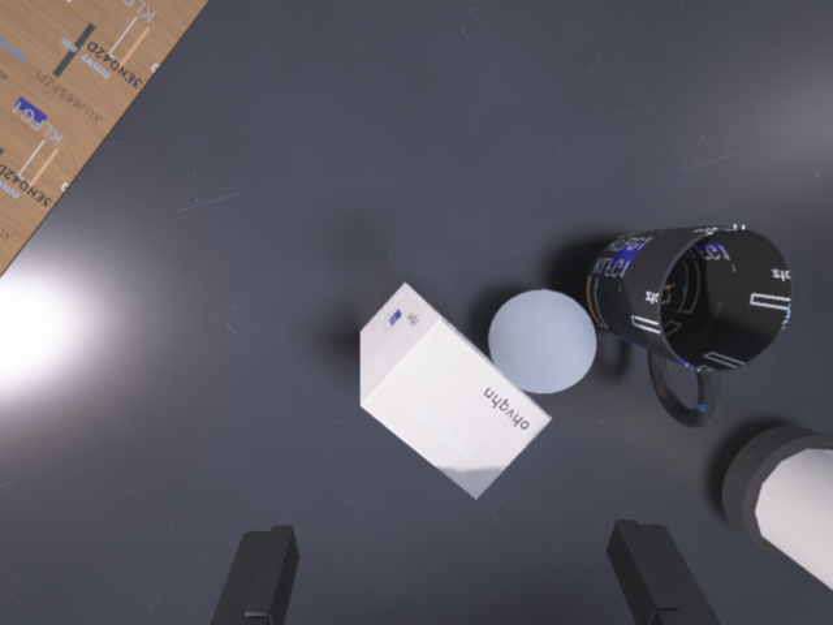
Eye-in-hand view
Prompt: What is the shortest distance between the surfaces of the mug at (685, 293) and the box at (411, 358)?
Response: 7.5cm

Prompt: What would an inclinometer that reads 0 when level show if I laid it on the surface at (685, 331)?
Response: 88 deg

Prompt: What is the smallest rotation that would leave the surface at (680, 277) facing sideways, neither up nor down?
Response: 88 deg

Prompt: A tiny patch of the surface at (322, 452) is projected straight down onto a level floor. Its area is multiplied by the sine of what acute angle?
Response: 90 deg

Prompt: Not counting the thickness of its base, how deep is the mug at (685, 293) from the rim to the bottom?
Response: 6.5cm

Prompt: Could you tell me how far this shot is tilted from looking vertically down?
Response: 12 deg

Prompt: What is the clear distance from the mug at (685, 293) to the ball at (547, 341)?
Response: 1.5cm

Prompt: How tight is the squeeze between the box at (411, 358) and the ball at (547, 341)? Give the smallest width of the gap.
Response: 0.5cm

